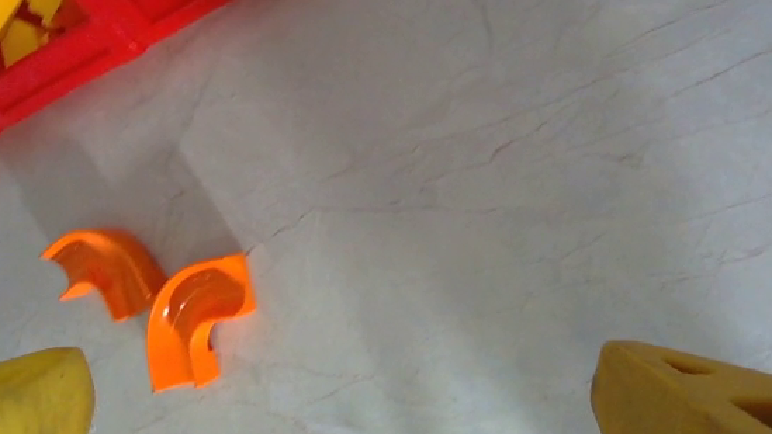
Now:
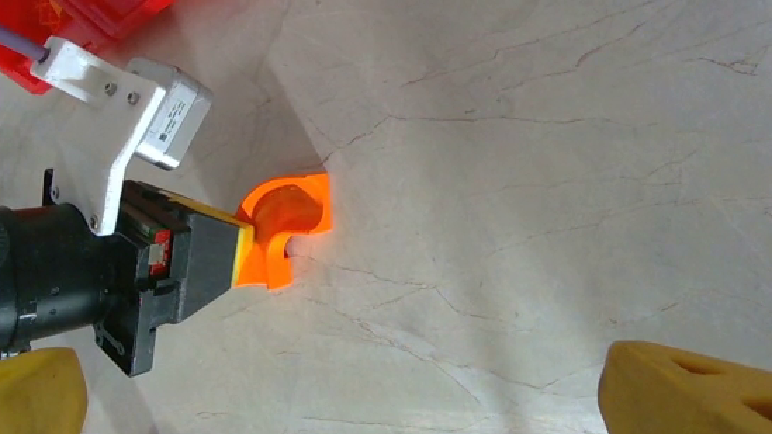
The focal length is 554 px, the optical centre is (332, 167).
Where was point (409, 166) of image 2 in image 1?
[337, 257]
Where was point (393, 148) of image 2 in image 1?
[319, 239]
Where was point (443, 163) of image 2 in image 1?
[371, 253]
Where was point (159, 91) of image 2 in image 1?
moved
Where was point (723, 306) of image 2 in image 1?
hidden
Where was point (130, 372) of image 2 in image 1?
moved
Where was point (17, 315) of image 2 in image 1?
moved
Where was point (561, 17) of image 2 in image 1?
[474, 115]
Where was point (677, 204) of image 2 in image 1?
[590, 283]
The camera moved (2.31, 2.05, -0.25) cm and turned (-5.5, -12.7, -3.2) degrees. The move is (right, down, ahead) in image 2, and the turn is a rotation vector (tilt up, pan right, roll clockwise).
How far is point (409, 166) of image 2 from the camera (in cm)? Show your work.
In image 1: (337, 257)
Lens distortion: small
Without the rotation = (337, 257) rotated by (5.5, 12.7, 3.2) degrees = (458, 208)
Disparity in x = 458 − 409 = 49 px
Pixels from centre = 458 − 332 = 126 px
Depth = (focal length × move right − pixels from centre × move ahead) ÷ disparity = (554 × 2.31 − 126 × (-0.25)) ÷ 49 = (1279.74 − (-31.5)) ÷ 49 = 1311.24 ÷ 49 = 26.8 cm
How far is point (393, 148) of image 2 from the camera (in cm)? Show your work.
In image 1: (319, 239)
Lens distortion: small
Without the rotation = (319, 239) rotated by (5.5, 12.7, 3.2) degrees = (440, 189)
Disparity in x = 440 − 393 = 47 px
Pixels from centre = 440 − 332 = 108 px
Depth = (focal length × move right − pixels from centre × move ahead) ÷ disparity = (554 × 2.31 − 108 × (-0.25)) ÷ 47 = (1279.74 − (-27)) ÷ 47 = 1306.74 ÷ 47 = 27.8 cm
